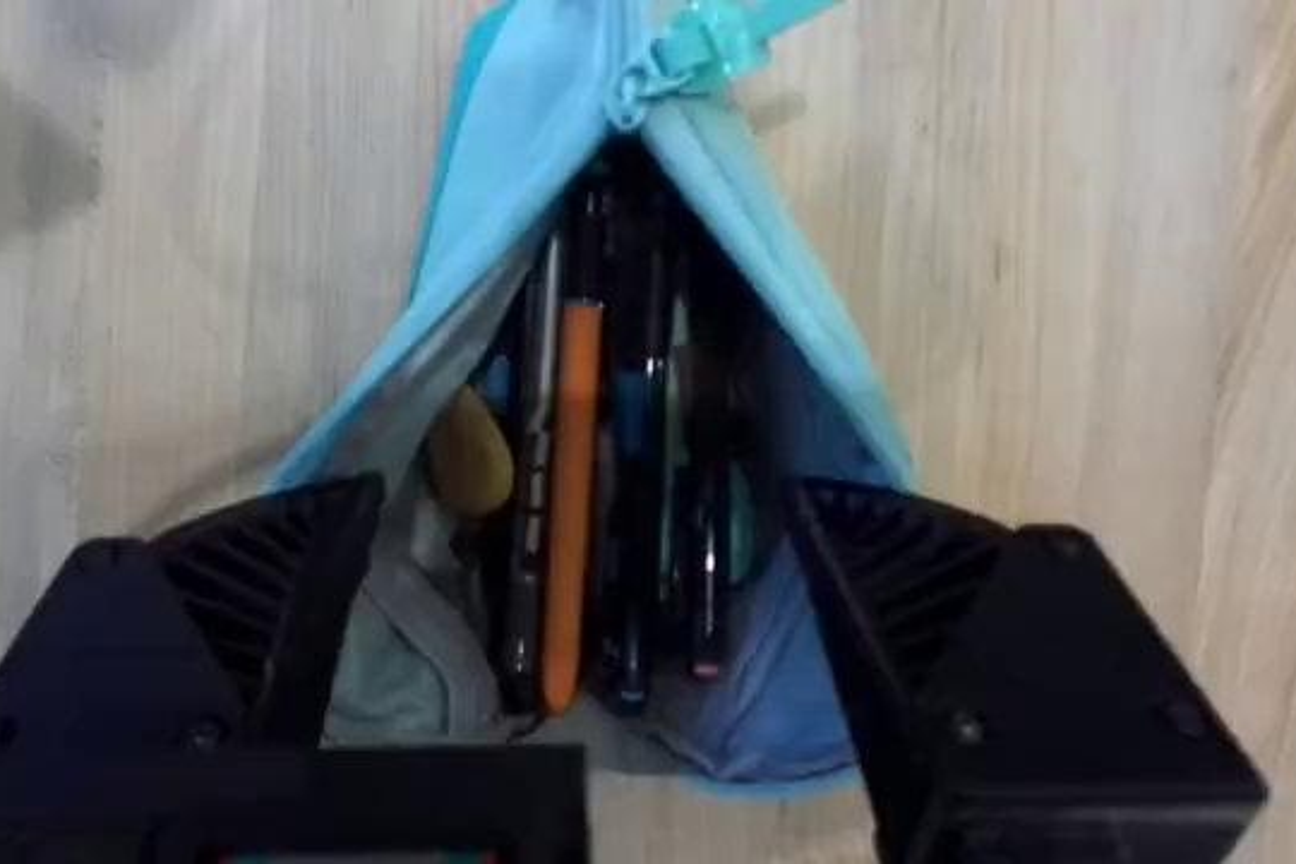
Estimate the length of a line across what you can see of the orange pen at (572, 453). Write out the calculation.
Real size ~ 11.1 cm
Opposite edges: (557, 712), (581, 305)
Apparent size = sqrt((581 - 557)**2 + (712 - 305)**2) = 408 px
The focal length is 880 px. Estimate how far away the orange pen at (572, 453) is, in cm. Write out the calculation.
Depth = focal length * real size / apparent size = 880 * 11.1 / 408 = 23.9 cm
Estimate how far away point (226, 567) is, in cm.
16.9
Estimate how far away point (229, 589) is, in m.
0.163
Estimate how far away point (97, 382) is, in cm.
26.5
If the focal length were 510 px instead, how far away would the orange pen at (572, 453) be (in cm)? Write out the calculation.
Depth = focal length * real size / apparent size = 510 * 11.1 / 408 = 13.9 cm
